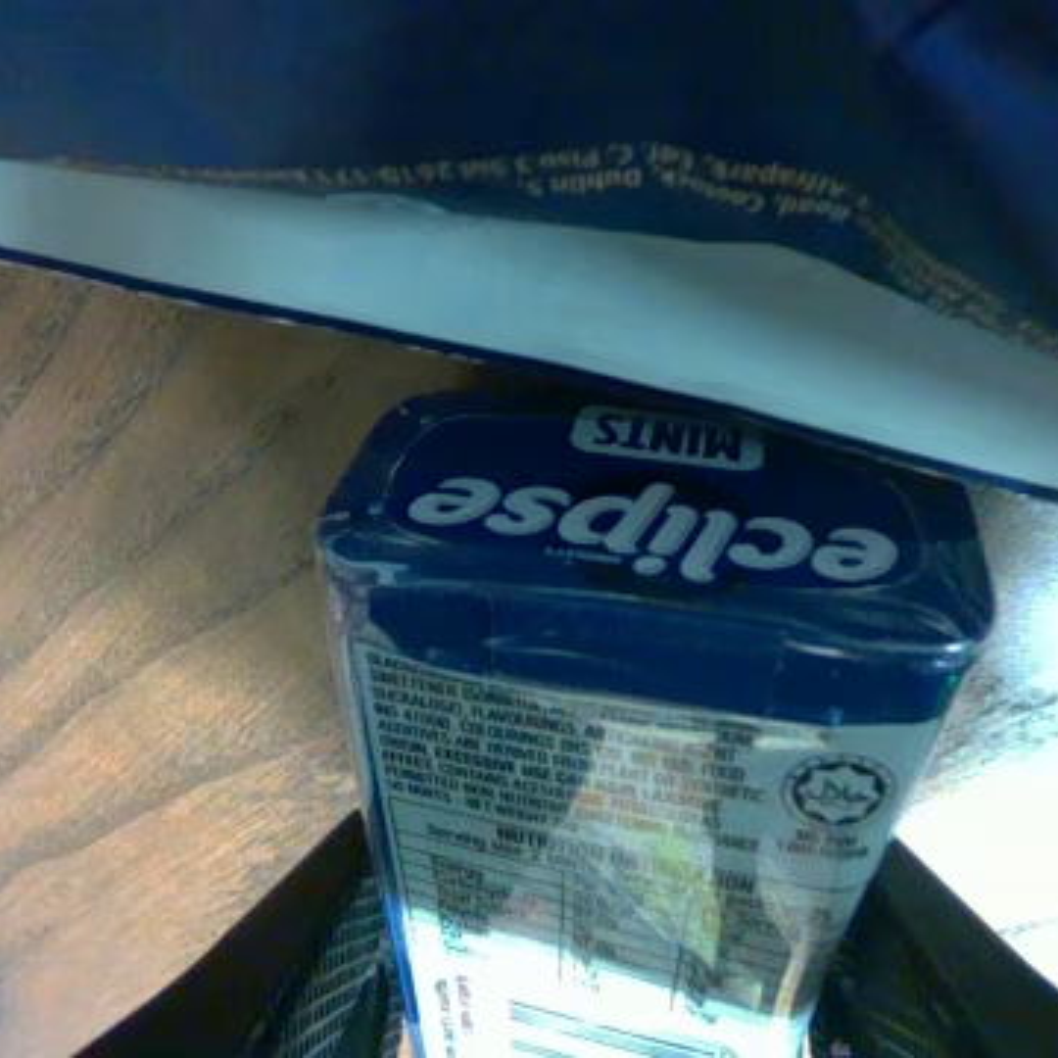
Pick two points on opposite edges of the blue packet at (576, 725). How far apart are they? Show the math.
Real size ~ 3.7 cm
Opposite edges: (348, 725), (938, 725)
Size in pixels = 938 - 348 = 590 px
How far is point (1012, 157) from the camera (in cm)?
3.6
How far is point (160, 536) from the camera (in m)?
0.09
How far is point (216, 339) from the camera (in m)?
0.07
